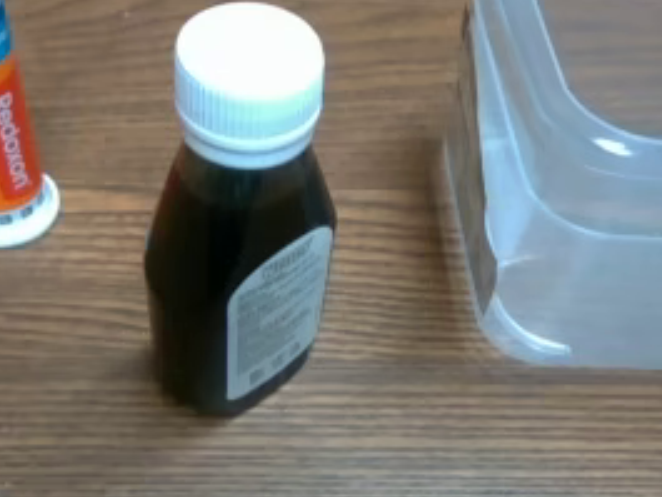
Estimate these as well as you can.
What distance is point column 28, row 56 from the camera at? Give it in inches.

It's roughly 12.9 inches from the lens.

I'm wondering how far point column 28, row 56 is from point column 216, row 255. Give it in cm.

They're about 19.0 centimetres apart.

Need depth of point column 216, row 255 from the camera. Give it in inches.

It's roughly 7.1 inches from the lens.

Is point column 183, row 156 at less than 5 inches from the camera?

Nope

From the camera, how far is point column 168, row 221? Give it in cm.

Maybe 18.6 centimetres.

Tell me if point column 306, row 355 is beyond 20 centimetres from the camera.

Yep

